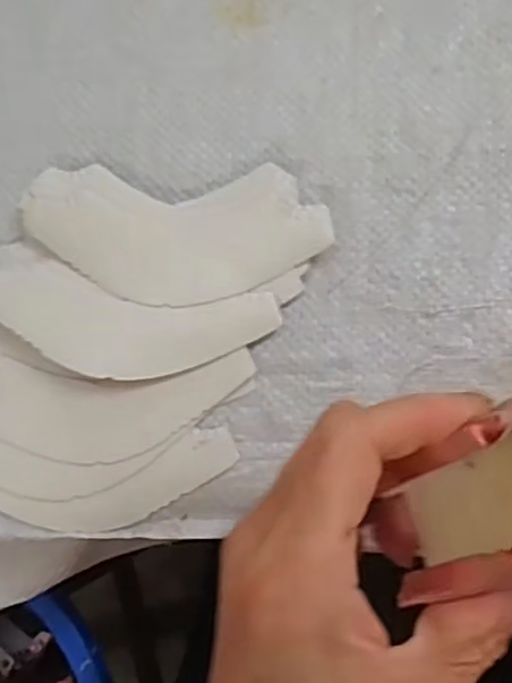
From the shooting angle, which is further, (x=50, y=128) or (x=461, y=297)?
(x=50, y=128)

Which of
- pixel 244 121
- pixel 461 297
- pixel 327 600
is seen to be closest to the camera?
pixel 327 600

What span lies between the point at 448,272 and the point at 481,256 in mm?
14

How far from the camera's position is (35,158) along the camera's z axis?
316 mm

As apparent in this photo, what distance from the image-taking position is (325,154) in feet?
0.961

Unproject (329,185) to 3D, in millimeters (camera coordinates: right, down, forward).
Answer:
(29, -60, 291)

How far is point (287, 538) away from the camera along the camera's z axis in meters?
0.173

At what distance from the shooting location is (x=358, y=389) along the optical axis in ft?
0.892

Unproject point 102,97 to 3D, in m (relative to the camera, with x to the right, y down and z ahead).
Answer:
(-0.062, -0.100, 0.317)

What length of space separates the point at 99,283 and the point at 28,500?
0.283 feet

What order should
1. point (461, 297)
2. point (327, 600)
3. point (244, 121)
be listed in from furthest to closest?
point (244, 121) > point (461, 297) > point (327, 600)

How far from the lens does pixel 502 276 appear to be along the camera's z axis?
0.891 feet

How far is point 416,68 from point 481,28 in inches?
1.16

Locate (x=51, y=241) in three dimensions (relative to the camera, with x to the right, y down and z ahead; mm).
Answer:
(-79, -39, 300)

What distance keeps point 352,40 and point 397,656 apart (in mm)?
233

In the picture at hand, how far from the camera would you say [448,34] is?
11.53 inches

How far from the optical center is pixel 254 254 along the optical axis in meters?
0.281

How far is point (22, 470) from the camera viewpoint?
0.286 meters

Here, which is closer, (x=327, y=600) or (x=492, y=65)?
(x=327, y=600)

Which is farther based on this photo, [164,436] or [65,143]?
[65,143]

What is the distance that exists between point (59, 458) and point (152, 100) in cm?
14.9

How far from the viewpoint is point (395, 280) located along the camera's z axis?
0.279 metres

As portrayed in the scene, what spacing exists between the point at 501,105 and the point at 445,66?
2.7cm
